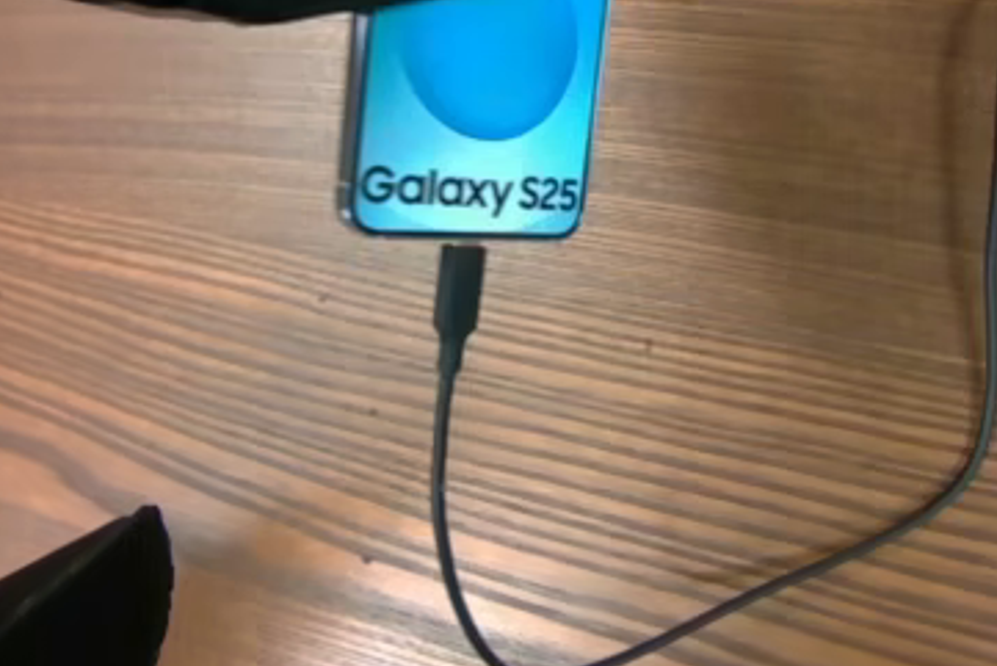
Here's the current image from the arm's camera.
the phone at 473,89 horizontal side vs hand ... left
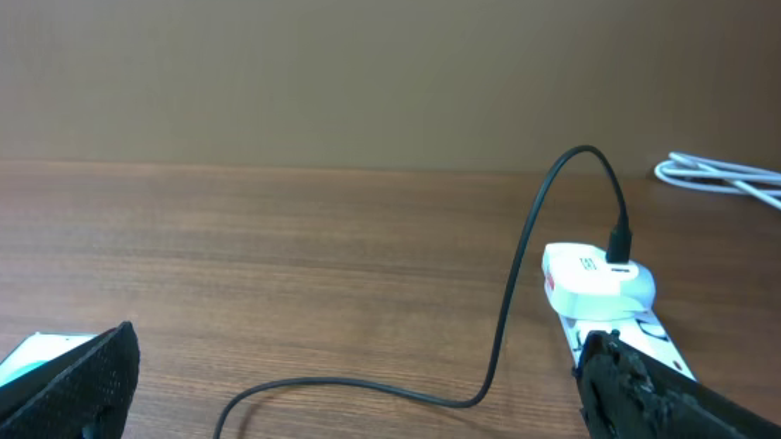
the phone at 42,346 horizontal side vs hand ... left
